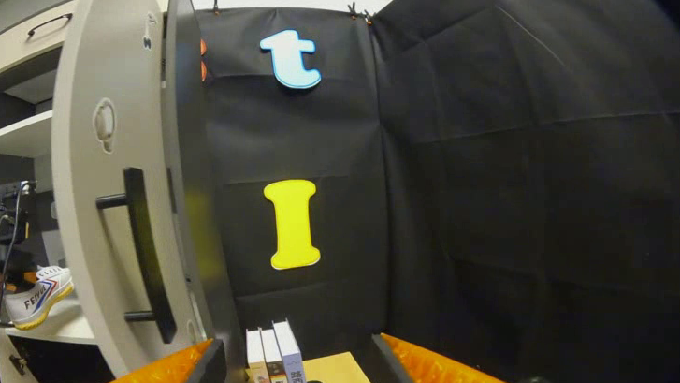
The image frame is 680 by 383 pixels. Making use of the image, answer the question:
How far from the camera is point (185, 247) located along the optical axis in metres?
0.370

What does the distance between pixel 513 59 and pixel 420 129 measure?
43.2 centimetres

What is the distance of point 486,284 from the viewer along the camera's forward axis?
0.719 m

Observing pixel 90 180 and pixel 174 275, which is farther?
pixel 174 275

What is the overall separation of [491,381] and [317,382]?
0.807m

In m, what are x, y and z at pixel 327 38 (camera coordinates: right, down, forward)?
(-0.024, -0.687, 1.057)

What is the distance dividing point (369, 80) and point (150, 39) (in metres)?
0.929

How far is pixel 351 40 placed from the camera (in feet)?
3.597

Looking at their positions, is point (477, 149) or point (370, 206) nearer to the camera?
point (477, 149)

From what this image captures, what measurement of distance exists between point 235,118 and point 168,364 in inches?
36.48

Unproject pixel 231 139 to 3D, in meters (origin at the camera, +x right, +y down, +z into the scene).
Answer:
(-0.340, -0.194, 0.901)

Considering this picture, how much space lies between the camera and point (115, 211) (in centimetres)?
18.5

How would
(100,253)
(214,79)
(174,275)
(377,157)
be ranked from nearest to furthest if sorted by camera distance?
(100,253), (174,275), (214,79), (377,157)

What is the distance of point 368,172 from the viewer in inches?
43.04

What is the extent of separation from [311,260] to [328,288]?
0.141 metres

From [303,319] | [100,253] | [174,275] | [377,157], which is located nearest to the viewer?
[100,253]

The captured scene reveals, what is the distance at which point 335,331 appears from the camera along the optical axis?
1037 millimetres

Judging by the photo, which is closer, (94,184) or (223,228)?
(94,184)

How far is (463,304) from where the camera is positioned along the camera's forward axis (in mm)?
794

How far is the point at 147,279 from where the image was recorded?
0.161 meters

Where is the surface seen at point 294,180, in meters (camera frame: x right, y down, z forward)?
(-0.150, -0.043, 0.985)

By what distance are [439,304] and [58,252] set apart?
1.164 m

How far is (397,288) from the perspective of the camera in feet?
3.564
